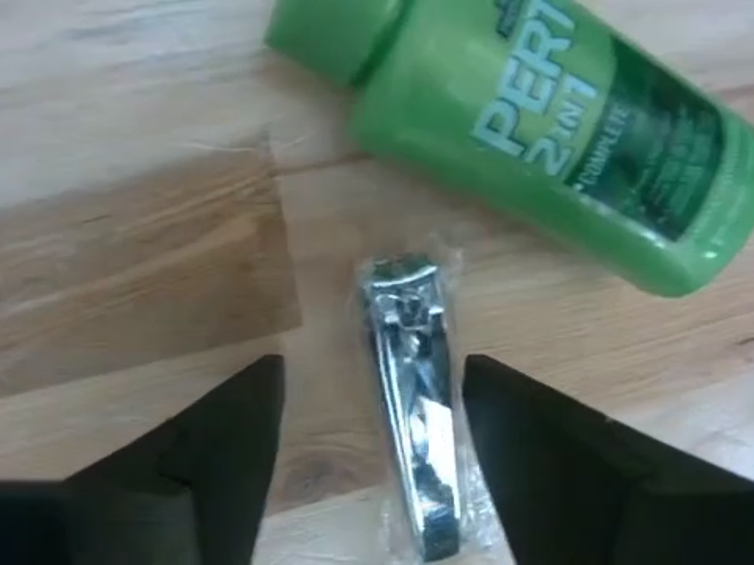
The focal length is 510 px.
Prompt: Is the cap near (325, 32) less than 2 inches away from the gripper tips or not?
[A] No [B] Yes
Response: A

